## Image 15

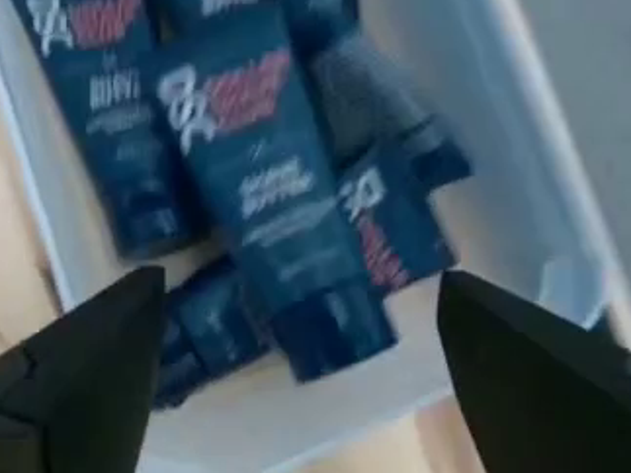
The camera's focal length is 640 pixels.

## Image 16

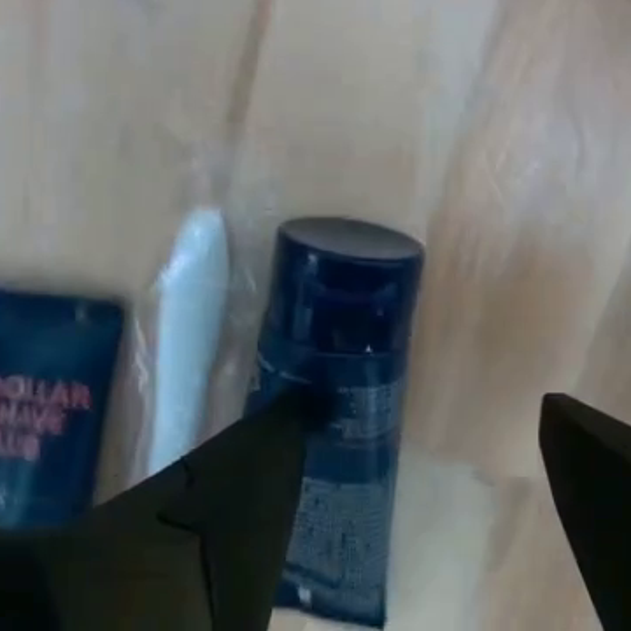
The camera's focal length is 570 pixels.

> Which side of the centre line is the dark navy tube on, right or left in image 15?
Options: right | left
left
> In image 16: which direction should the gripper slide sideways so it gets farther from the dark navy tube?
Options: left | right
right
